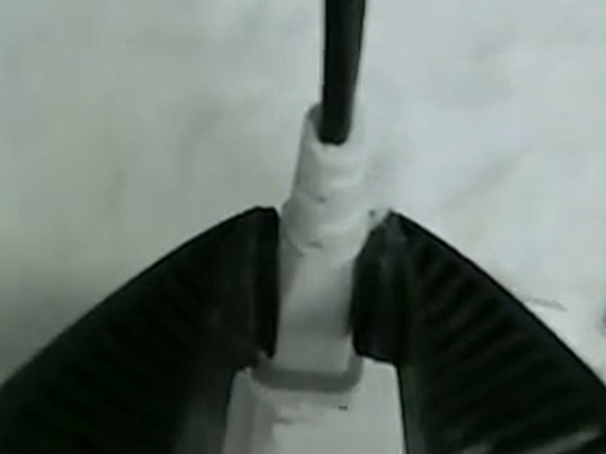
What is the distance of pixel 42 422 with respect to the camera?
0.096 m

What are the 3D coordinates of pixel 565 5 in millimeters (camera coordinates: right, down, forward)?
(56, -47, 206)

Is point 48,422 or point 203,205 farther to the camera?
point 203,205

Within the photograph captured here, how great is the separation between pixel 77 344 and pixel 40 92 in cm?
8.8

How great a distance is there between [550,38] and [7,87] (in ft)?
0.357

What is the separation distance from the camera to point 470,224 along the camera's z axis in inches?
7.13

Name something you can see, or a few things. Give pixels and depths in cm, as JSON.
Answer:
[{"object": "white plug", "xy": [316, 192], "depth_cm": 12.6}]

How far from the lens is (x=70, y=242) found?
171mm

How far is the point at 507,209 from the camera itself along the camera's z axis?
0.600 feet

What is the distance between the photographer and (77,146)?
180 millimetres

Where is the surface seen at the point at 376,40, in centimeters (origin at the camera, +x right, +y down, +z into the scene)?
(1.5, -3.8, 19.9)

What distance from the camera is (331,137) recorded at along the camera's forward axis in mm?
121

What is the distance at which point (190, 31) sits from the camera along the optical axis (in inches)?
7.65

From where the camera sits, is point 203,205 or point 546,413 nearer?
point 546,413

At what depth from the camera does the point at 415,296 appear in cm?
11.9

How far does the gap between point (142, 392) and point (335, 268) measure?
0.039 m

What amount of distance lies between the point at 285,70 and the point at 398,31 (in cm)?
2.6

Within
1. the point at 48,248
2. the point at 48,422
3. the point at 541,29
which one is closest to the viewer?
the point at 48,422
